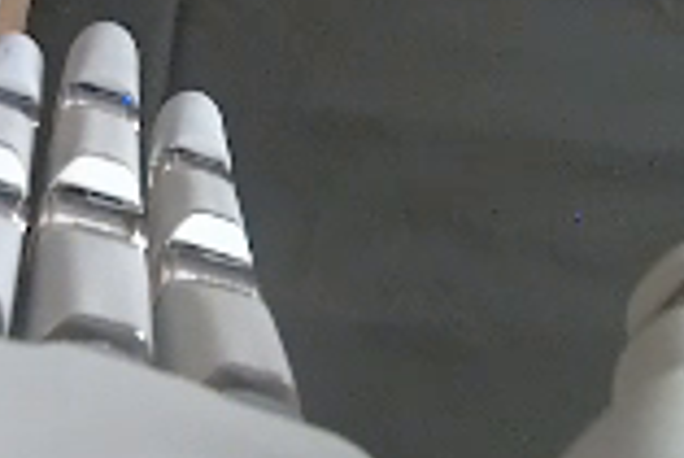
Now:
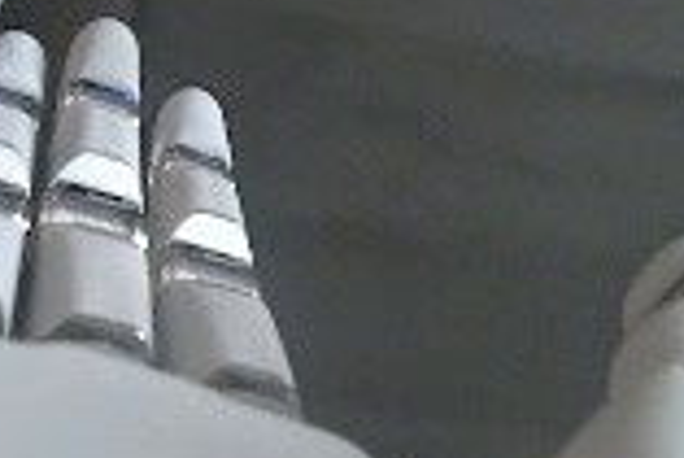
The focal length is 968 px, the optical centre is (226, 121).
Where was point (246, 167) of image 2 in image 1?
[283, 272]
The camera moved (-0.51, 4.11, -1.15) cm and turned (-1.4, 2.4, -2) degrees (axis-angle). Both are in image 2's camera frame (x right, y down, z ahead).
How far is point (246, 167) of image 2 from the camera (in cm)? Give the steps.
In image 1: (283, 272)
Lens distortion: small, but non-square pixels can throw off triangulation
Depth ≈ 56.5 cm
